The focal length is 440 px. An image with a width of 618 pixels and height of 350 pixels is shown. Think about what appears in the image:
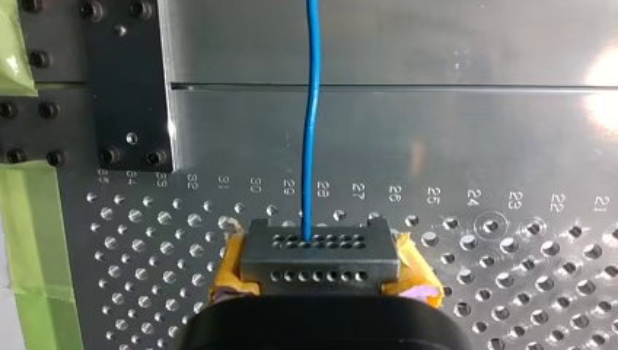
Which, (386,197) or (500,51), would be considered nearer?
(500,51)

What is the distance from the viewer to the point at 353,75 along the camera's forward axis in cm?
22.6

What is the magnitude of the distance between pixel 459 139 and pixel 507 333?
4.45 inches

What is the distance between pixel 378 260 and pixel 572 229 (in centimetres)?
16.2

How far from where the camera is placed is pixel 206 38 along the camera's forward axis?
9.37 inches

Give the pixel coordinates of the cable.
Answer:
[312, 110]

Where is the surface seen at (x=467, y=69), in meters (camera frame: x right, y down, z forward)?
(0.076, -0.057, 0.214)

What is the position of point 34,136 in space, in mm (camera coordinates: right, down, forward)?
(-175, -32, 278)

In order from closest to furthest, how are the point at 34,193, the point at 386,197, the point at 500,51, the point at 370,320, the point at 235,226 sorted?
1. the point at 370,320
2. the point at 500,51
3. the point at 386,197
4. the point at 235,226
5. the point at 34,193

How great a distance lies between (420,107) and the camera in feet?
0.734

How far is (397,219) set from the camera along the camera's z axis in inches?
9.52

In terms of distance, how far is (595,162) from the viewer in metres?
0.213

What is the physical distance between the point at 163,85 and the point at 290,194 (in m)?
0.093

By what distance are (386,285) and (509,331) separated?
0.561 feet

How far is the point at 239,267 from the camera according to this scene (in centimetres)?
11.4

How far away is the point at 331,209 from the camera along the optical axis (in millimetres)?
248

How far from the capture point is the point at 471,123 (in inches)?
8.68

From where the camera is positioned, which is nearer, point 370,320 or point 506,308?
point 370,320
